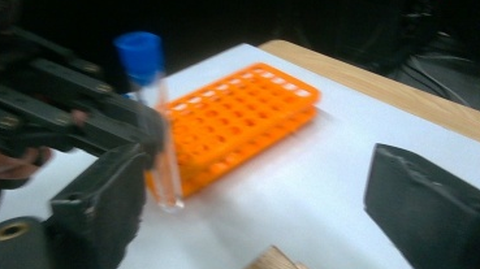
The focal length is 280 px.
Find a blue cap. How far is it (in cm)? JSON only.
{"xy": [138, 43], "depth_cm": 12.3}
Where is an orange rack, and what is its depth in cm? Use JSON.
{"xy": [238, 115], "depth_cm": 35.1}
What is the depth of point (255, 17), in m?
1.503
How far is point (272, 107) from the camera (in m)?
0.353
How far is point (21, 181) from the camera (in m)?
0.197
